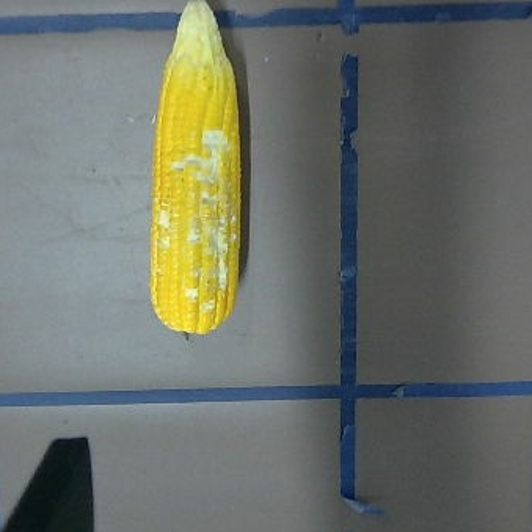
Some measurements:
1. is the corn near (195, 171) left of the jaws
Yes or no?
yes
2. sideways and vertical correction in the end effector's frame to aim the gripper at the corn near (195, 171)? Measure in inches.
Left by 1.7 in, then up by 1.7 in.
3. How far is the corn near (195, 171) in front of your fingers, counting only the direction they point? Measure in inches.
9.0 in.
